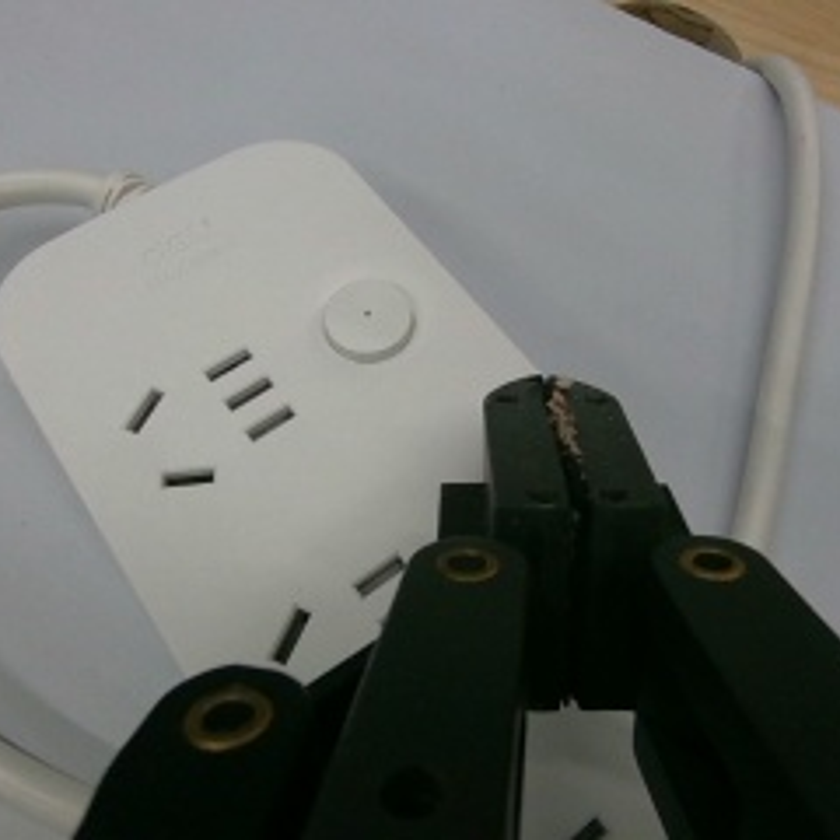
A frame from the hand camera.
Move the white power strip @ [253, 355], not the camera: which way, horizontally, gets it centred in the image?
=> Right
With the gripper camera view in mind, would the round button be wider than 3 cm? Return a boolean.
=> False
